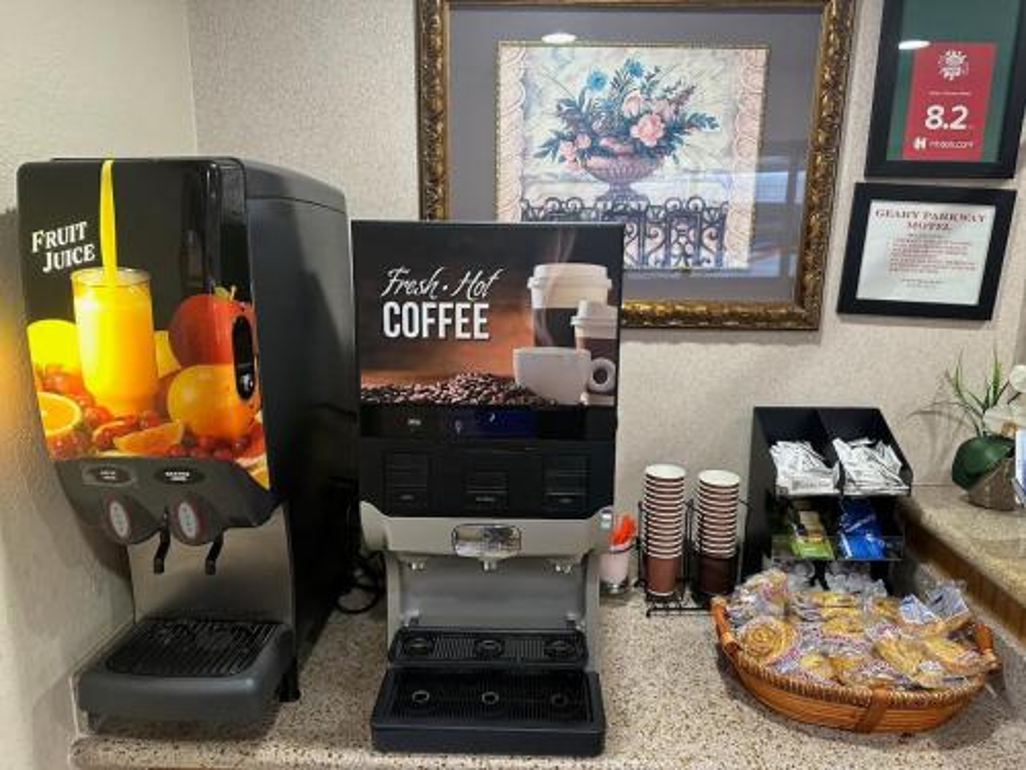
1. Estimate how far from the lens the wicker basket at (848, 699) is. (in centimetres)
about 130.7 cm
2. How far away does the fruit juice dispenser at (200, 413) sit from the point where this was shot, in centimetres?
about 119.0 cm
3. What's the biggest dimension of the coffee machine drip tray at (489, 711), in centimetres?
about 29.9 cm
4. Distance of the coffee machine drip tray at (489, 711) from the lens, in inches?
about 50.6 in
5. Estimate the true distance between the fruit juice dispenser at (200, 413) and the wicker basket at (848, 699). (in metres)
about 0.912 m
